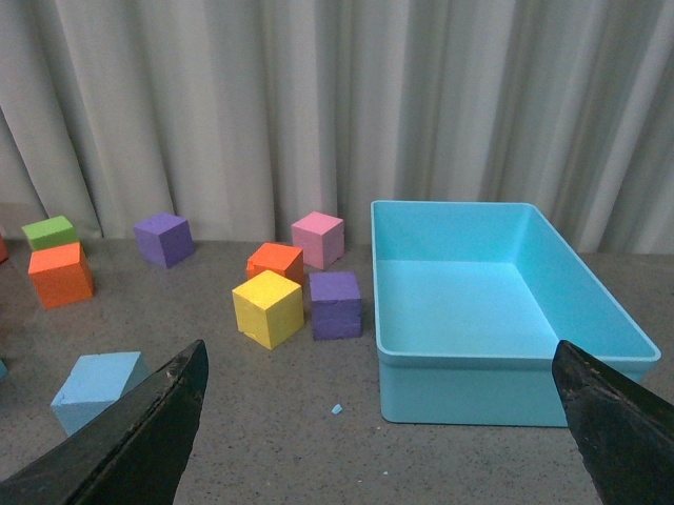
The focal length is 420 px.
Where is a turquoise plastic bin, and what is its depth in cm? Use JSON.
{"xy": [480, 288], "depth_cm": 60.0}
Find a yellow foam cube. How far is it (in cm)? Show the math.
Position in the image: (268, 300)
Edges: (250, 280), (289, 336)
Size in pixels = √((289 − 250)² + (336 − 280)²) = 68 px
Physical size ≈ 8.3 cm
Distance from the camera = focal length × physical size ÷ size in pixels = 420 × 8.3 ÷ 68 = 51.3 cm
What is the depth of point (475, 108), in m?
0.63
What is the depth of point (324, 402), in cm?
42.8
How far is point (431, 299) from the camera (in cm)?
57.8
